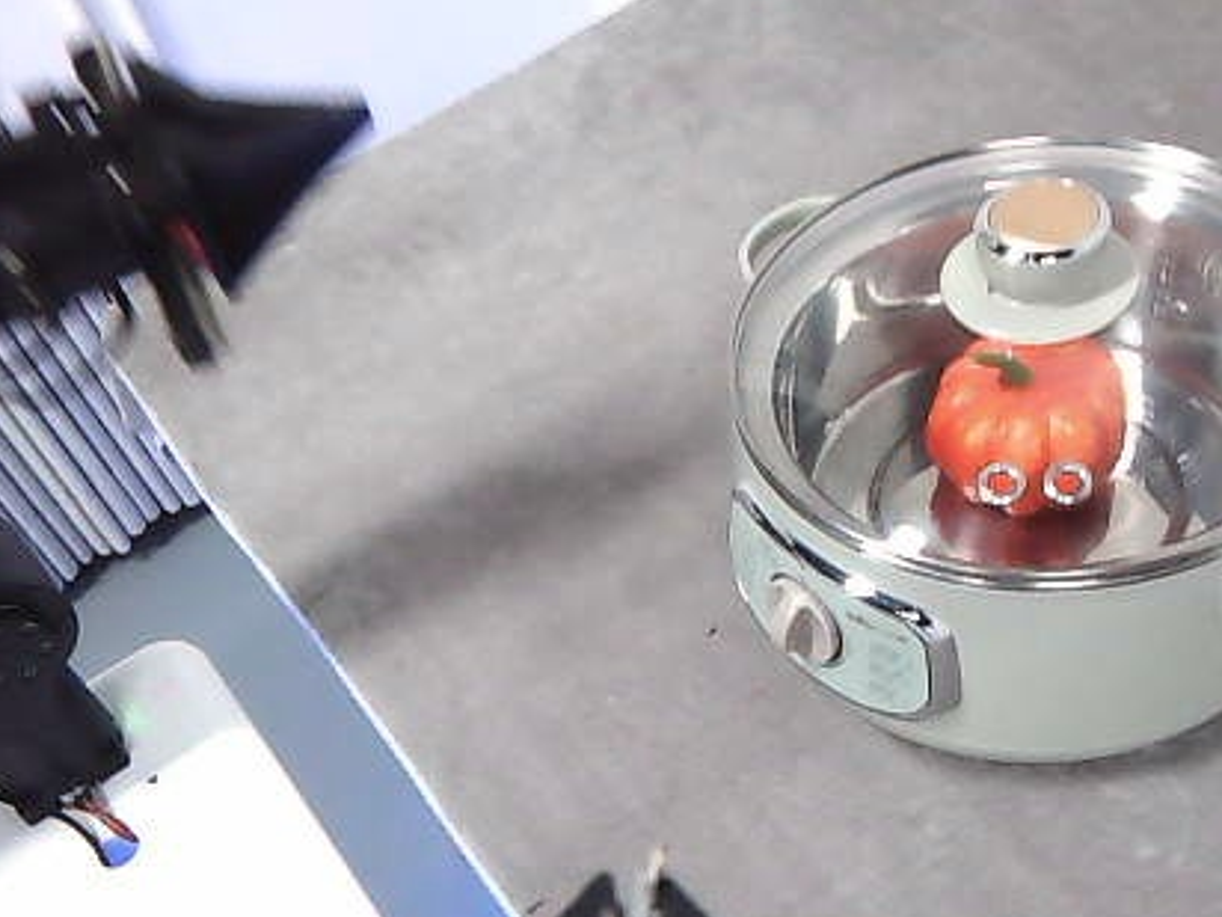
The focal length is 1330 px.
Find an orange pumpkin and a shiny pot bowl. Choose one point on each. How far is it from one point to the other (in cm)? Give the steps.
Orange pumpkin: pixel (1027, 416), depth ≈ 53.3 cm
Shiny pot bowl: pixel (1092, 630), depth ≈ 46.8 cm
Difference across the image ≈ 8.6 cm
Depth difference = 53.3 - 46.8 = 6.5 cm
Straight-line distance = √(difference across the image² + depth difference²) = √(8.6² + 6.5²) = 10.8 cm
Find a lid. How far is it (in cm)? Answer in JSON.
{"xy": [1146, 408], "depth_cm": 59.8}
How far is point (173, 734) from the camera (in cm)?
65.7
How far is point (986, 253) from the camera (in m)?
0.485
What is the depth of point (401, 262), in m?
0.847
